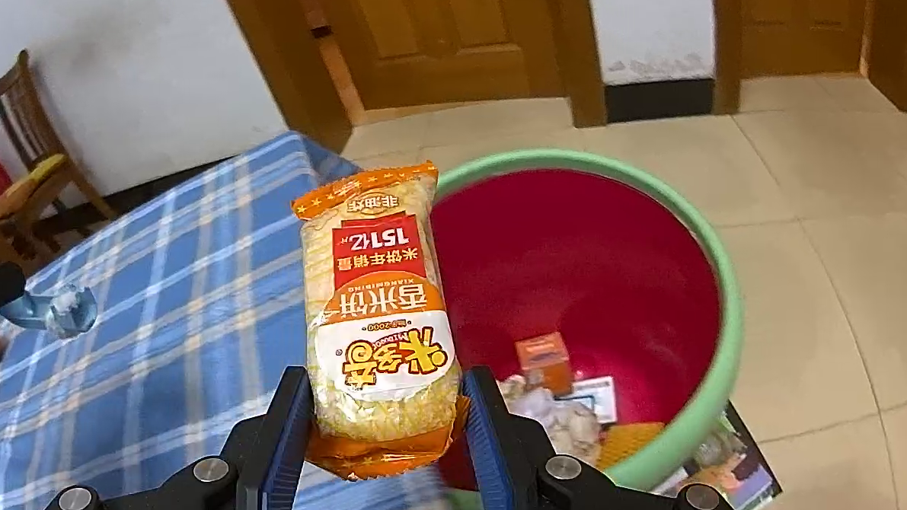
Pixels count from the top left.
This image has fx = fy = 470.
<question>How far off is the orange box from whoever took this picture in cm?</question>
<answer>41.7 centimetres, roughly.</answer>
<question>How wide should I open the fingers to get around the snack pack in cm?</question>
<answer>About 3.6 centimetres across.</answer>
